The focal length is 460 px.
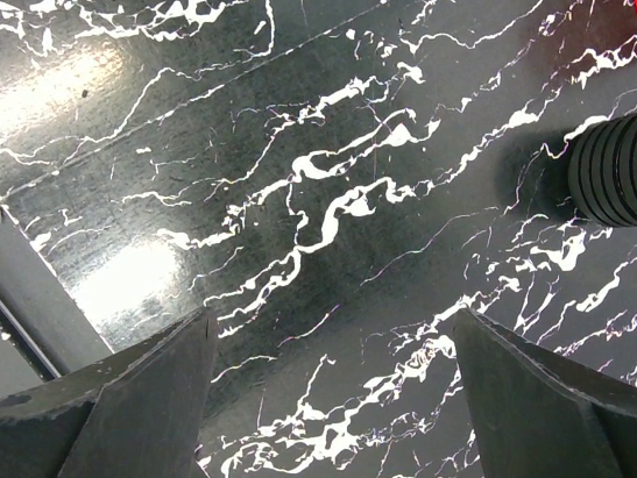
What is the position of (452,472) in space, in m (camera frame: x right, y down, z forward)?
(0.116, 0.203, 0.380)

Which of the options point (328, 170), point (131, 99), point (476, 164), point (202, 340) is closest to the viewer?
point (202, 340)

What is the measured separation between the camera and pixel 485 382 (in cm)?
11.5

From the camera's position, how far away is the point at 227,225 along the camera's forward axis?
0.323m

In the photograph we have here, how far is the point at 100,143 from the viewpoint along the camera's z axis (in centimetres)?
30.1

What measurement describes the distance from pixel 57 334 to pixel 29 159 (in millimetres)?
114

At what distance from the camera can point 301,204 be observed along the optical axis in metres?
0.333

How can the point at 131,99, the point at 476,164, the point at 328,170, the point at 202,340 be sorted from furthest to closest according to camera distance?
1. the point at 476,164
2. the point at 328,170
3. the point at 131,99
4. the point at 202,340

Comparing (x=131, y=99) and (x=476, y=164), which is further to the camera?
(x=476, y=164)

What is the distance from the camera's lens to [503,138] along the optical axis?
36.7cm

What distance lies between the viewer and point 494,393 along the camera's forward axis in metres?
0.107

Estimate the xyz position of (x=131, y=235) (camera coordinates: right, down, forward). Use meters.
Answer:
(-0.125, -0.002, 0.309)

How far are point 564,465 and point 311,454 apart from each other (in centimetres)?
30.9

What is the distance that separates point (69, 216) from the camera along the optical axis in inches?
11.82

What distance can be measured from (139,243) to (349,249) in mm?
148

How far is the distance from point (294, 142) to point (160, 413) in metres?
0.252

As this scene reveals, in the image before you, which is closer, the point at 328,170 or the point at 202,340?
the point at 202,340

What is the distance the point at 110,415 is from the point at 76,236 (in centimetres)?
25.5

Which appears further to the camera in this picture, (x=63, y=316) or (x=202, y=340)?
(x=63, y=316)

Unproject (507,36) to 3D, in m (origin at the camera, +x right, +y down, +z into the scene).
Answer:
(0.151, -0.162, 0.361)

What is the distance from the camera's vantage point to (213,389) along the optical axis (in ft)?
1.079

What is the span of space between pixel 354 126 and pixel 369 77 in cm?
3.8

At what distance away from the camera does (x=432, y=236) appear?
0.359 meters
